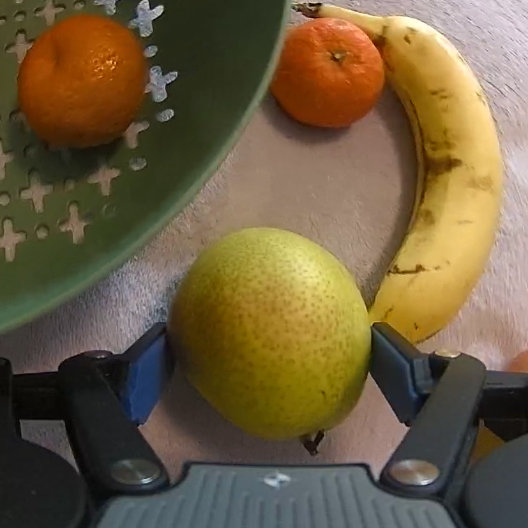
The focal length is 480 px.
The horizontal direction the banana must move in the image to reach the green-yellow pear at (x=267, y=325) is left.
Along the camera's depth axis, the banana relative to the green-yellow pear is farther.
